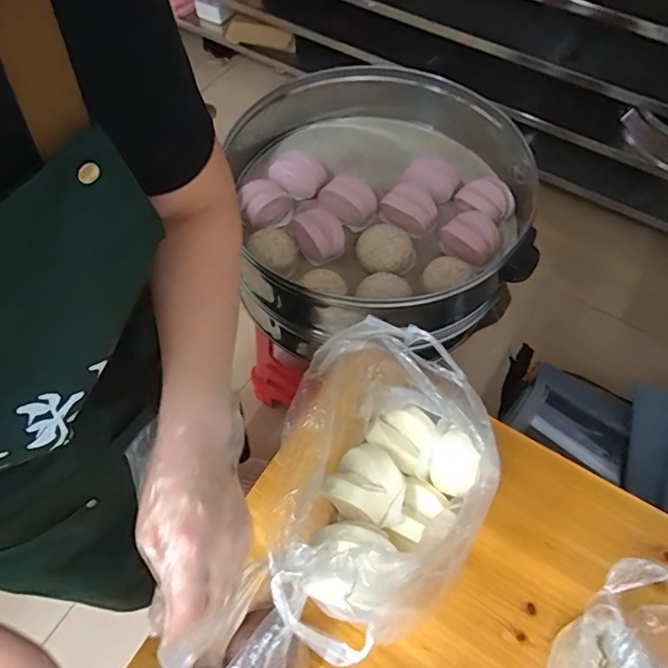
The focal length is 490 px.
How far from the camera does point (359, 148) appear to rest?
0.99m

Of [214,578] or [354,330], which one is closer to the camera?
[214,578]

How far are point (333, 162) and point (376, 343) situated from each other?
1.867ft

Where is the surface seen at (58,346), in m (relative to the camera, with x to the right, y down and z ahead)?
(-0.166, 0.007, 0.297)

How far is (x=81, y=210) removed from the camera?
266mm

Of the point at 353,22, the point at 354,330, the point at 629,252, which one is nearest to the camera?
the point at 354,330

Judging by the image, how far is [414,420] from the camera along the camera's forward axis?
0.56 meters

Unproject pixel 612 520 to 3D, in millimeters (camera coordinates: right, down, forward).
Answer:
(315, 211, 557)

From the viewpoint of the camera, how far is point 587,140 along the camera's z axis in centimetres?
159.6

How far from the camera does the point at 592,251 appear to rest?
1540mm

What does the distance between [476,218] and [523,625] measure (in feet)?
1.90

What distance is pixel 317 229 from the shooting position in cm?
79.3

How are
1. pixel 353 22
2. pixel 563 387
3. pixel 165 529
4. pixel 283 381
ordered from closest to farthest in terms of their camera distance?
pixel 165 529 → pixel 563 387 → pixel 283 381 → pixel 353 22

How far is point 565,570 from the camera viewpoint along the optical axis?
1.748 ft

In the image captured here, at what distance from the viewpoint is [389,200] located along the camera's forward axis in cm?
85.0

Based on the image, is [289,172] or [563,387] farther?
[563,387]

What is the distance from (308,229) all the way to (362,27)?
1393 mm

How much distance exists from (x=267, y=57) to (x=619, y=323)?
5.678ft

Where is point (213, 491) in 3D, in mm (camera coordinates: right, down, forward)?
(-87, 113, 354)

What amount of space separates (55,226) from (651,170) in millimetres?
1758

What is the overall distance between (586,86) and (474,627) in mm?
1536

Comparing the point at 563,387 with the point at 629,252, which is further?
the point at 629,252

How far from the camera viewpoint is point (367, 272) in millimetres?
813
